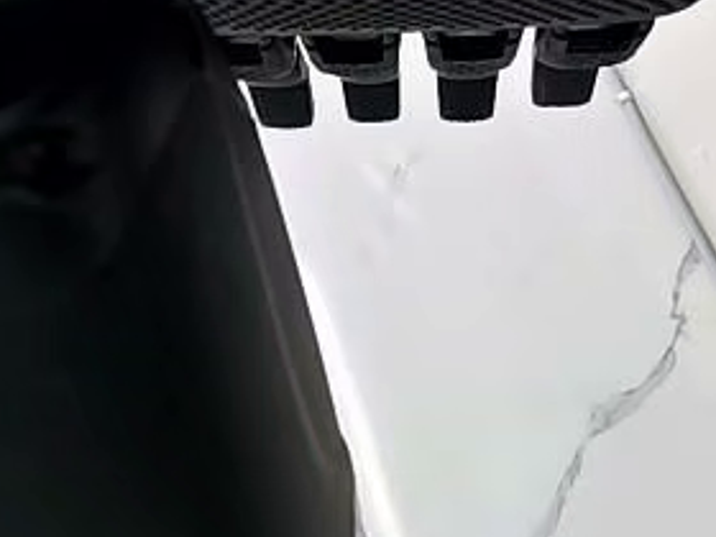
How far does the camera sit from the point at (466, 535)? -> ~20.9 inches
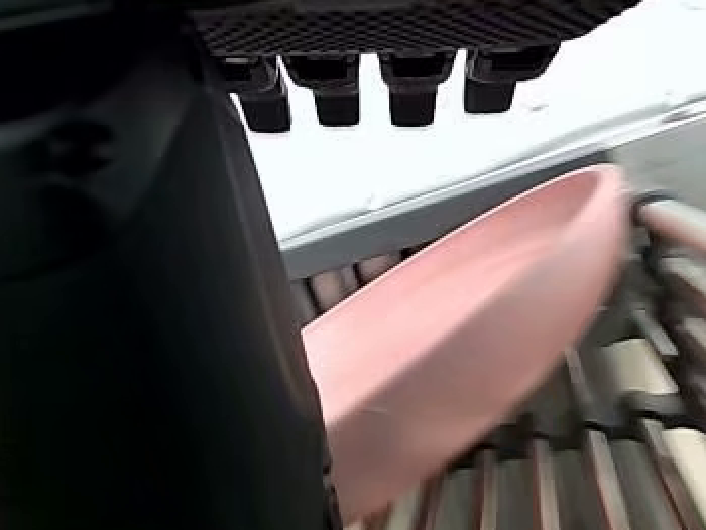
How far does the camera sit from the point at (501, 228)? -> ~10.2 inches
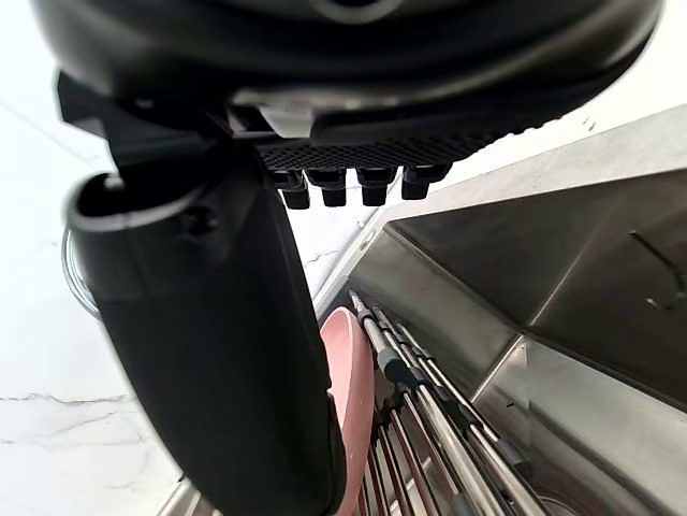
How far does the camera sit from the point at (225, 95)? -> ~2.0 inches
